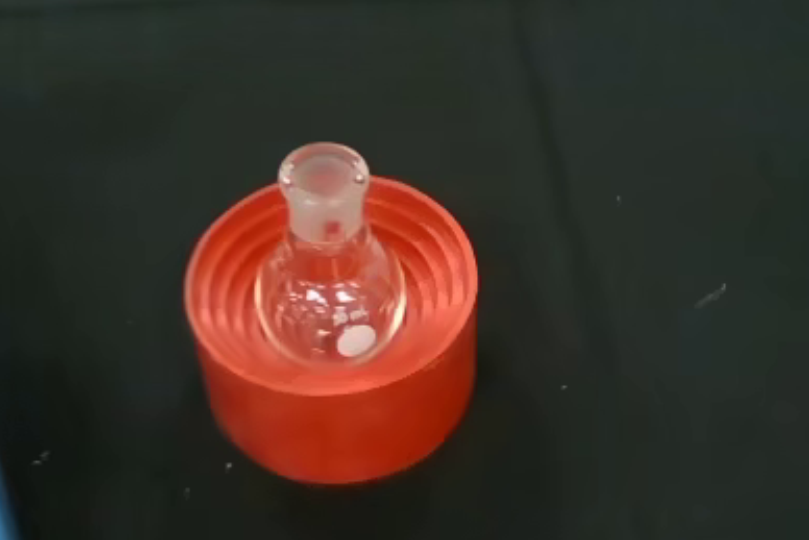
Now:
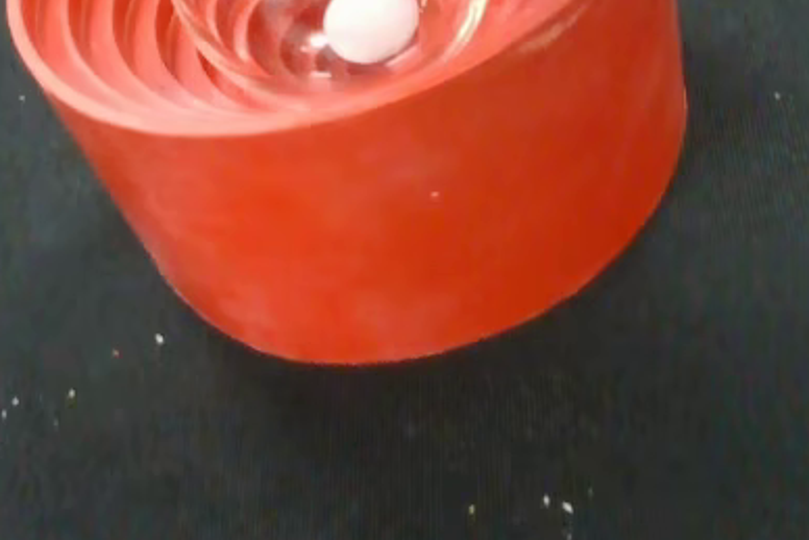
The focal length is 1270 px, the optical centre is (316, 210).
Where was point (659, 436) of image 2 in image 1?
[459, 524]
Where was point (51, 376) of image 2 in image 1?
[176, 480]
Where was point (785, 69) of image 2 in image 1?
[518, 357]
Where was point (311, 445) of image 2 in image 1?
[309, 520]
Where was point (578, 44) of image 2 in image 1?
[442, 366]
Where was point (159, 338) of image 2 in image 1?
[229, 465]
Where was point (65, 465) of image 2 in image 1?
[189, 524]
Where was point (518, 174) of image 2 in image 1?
[412, 412]
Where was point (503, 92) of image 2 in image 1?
[413, 385]
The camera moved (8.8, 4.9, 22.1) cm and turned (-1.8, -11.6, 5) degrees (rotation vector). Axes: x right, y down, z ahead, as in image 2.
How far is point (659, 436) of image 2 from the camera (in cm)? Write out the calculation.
In image 1: (459, 524)
Lens distortion: small
With the camera's turn undone = (459, 524) rotated by (1.8, 11.6, -5) degrees = (754, 470)
Parallax in x = 754 - 659 = 95 px
Pixels from centre = 754 - 316 = 438 px
Depth = (focal length × move right - pixels from centre × move ahead) / parallax = (1270 × 8.8 - 438 × 22.1) / 95 = (11176 - 9679.8) / 95 = 1496.2 / 95 = 15.7 cm
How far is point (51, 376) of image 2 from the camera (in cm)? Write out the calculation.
In image 1: (176, 480)
Lens distortion: small
With the camera's turn undone = (176, 480) rotated by (1.8, 11.6, -5) degrees = (456, 438)
Parallax in x = 456 - 51 = 405 px
Pixels from centre = 456 - 316 = 140 px
Depth = (focal length × move right - pixels from centre × move ahead) / parallax = (1270 × 8.8 - 140 × 22.1) / 405 = (11176 - 3094) / 405 = 8082 / 405 = 20.0 cm
